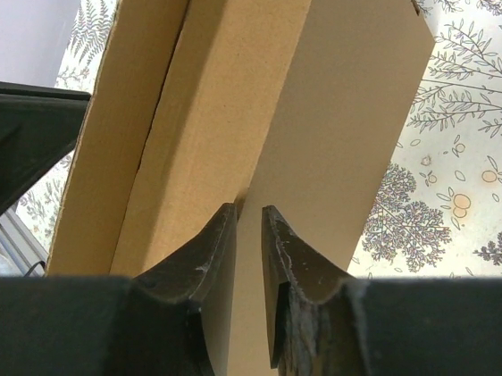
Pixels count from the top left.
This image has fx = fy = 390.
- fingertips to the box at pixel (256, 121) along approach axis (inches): 1
